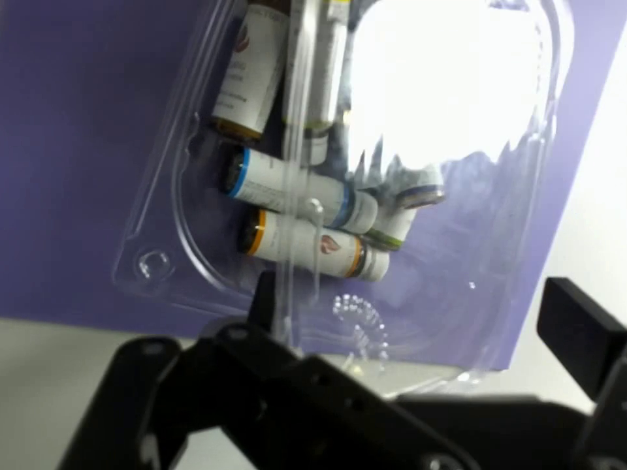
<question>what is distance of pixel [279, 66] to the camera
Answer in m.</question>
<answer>0.201</answer>
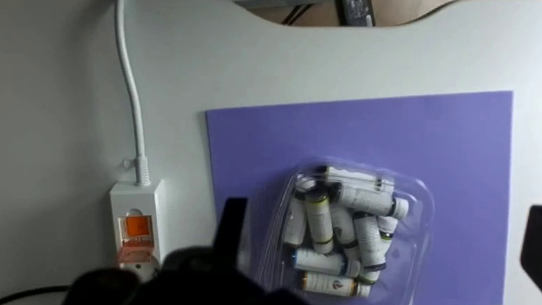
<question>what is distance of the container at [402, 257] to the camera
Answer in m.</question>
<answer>0.572</answer>
